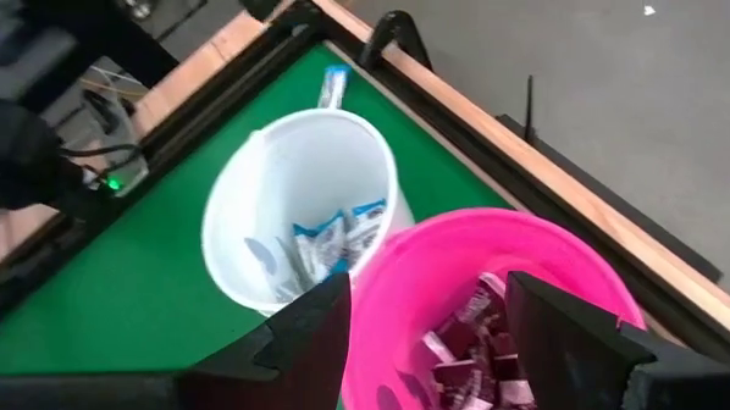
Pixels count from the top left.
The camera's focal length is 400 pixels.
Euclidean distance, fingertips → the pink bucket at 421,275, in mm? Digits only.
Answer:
147
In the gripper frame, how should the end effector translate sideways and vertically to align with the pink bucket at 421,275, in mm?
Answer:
right 4; down 66
